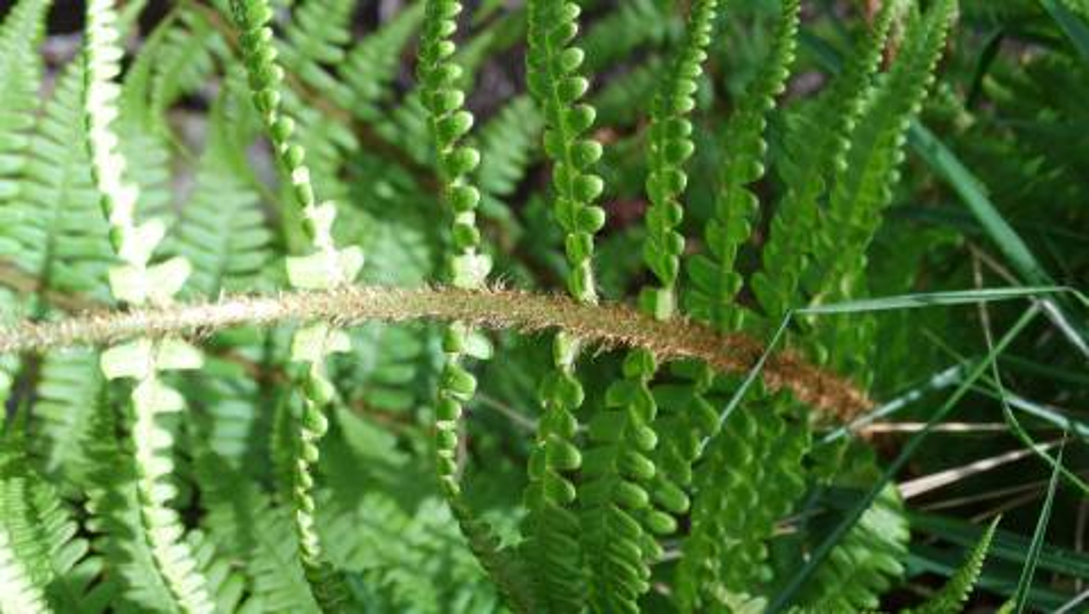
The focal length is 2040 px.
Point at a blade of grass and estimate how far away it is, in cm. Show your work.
Location: (930, 301)
Edges: (799, 310), (1069, 289)
Size in pixels = sqrt((1069 - 799)**2 + (310 - 289)**2) = 271 px
Physical size ~ 7.5 cm
Depth = focal length * physical size / size in pixels = 2040 * 7.5 / 271 = 56.5 cm
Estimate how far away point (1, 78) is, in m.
0.673
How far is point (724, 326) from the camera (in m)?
0.576
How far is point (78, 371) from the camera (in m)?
0.692
